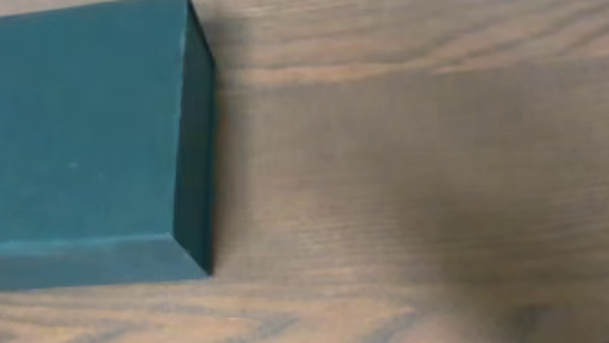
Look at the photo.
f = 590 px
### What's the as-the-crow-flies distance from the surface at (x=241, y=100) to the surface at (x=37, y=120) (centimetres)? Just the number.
15.3

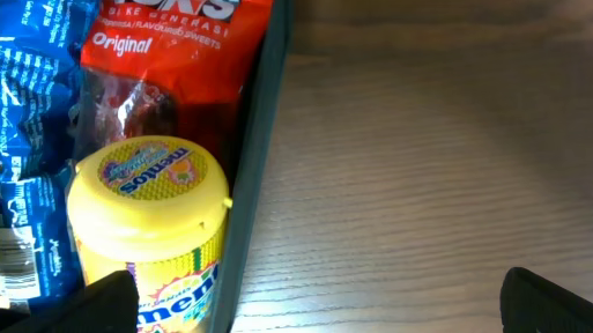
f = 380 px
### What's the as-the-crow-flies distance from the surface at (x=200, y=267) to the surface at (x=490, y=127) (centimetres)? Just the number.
19.1

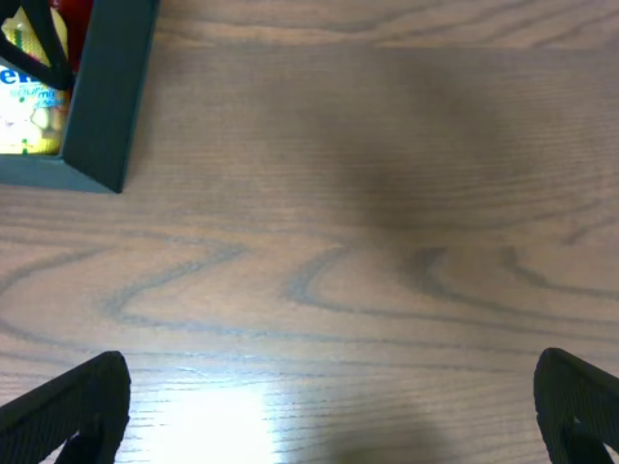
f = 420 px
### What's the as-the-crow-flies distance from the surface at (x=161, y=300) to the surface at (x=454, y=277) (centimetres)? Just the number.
22.7

